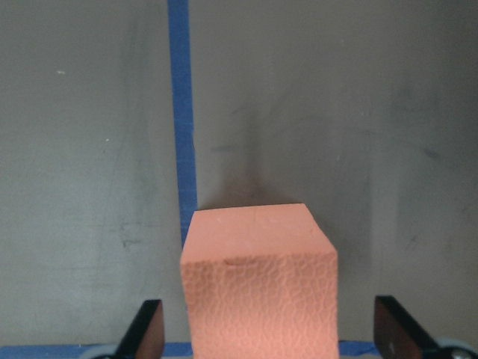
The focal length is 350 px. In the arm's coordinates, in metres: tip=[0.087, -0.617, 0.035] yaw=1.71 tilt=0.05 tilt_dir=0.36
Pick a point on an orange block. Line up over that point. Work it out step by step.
Orange block: at (259, 265)
Going straight down, the gripper lands at: (266, 304)
Gap right in the image: about -0.004 m
Gap up in the image: about 0.031 m
Image right, in the arm's axes = (cos(yaw), sin(yaw)) = (cos(1.71), sin(1.71)) = (-0.139, 0.990)
Image up, in the arm's axes = (-sin(yaw), cos(yaw)) = (-0.990, -0.139)
Move = gap right * image right + gap up * image up = -0.004 * (-0.139, 0.990) + 0.031 * (-0.990, -0.139) = (-0.030, -0.008) m
Goal = tip + move = (0.087, -0.617) + (-0.030, -0.008) = (0.057, -0.625) m
Distance to move = sqrt((-0.030)^2 + (-0.008)^2) = 0.031 m
Lined up before moving (within 0.02 m)? 0.031 >= 0.02, so no
